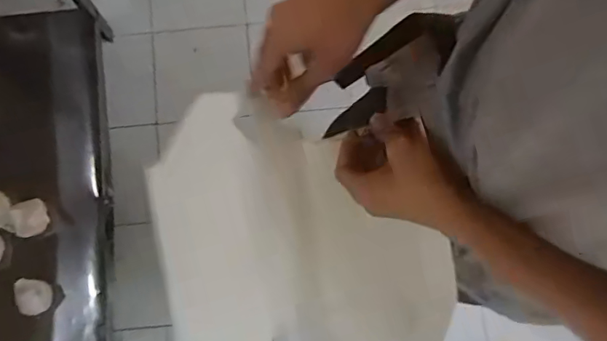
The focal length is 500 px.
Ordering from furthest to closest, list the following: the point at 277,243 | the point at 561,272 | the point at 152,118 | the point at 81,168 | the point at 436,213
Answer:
the point at 152,118, the point at 81,168, the point at 277,243, the point at 436,213, the point at 561,272

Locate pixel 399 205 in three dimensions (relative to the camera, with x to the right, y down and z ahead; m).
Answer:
(0.087, 0.032, 0.462)

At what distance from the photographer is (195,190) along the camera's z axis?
617 millimetres

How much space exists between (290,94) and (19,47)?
1196mm

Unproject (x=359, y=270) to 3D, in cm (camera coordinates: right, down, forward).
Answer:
(6.3, 11.5, 57.6)

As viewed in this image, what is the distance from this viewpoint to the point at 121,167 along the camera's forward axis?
4.654ft

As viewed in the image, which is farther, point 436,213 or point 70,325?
point 70,325

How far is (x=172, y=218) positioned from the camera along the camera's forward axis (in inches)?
23.79

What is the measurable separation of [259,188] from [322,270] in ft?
0.426

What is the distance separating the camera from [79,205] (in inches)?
53.34

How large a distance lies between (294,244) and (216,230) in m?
0.097

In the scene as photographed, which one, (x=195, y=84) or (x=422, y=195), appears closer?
(x=422, y=195)

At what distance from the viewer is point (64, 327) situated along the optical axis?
1.283 m

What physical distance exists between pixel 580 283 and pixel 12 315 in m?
1.301

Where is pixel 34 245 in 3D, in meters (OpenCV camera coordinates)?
(-0.724, 0.202, 1.295)

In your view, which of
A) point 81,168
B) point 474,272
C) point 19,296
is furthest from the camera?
point 81,168

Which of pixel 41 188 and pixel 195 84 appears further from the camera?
pixel 195 84

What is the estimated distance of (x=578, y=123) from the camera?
0.939 ft

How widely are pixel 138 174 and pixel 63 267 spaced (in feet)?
1.075

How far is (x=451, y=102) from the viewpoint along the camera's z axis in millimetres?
430

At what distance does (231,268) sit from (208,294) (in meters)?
0.041

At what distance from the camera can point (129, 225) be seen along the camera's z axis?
1421mm

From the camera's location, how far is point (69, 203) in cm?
134.4
